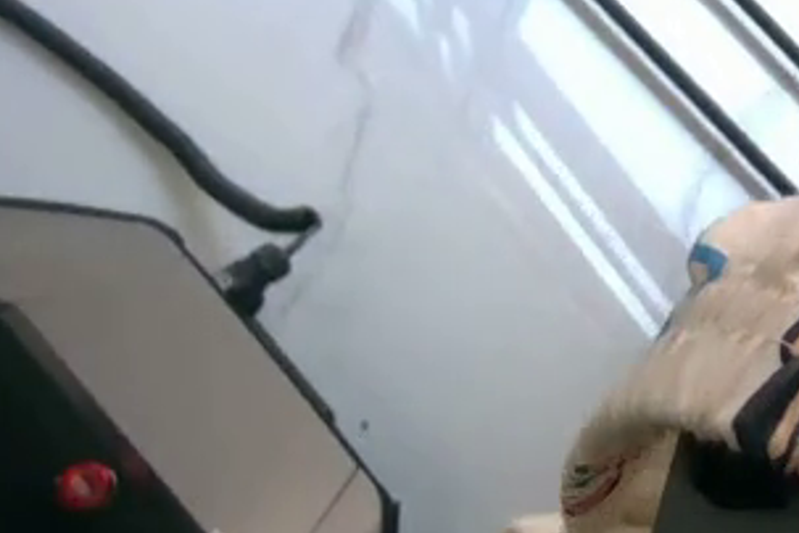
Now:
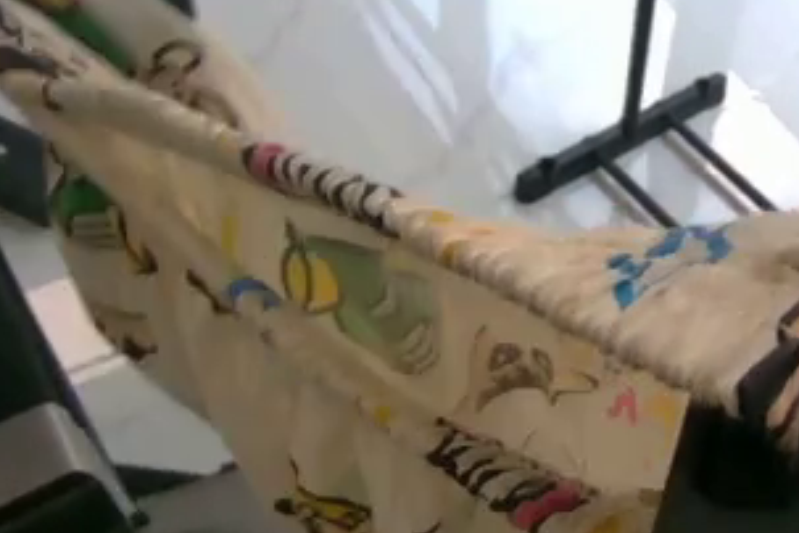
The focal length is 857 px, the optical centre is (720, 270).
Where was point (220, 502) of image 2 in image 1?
out of view
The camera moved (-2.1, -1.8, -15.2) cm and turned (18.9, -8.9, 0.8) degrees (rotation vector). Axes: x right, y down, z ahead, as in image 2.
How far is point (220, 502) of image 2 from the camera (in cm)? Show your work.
Same point in image 1: out of view, so can't triangulate
Estimated depth ≈ 69.4 cm
